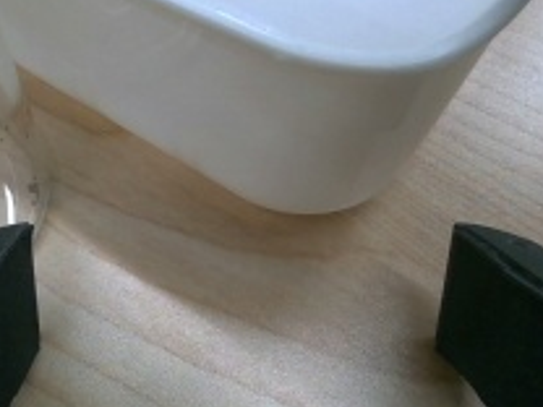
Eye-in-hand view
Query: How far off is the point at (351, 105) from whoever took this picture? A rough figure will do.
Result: 7 centimetres.
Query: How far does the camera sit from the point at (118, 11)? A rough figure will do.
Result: It's 8 centimetres away.
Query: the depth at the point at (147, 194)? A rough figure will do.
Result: 12 centimetres or so.
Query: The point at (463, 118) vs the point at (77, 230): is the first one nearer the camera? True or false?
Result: false
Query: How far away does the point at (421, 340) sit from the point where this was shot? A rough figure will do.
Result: Around 11 centimetres.
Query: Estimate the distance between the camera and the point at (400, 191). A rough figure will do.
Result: About 12 centimetres.
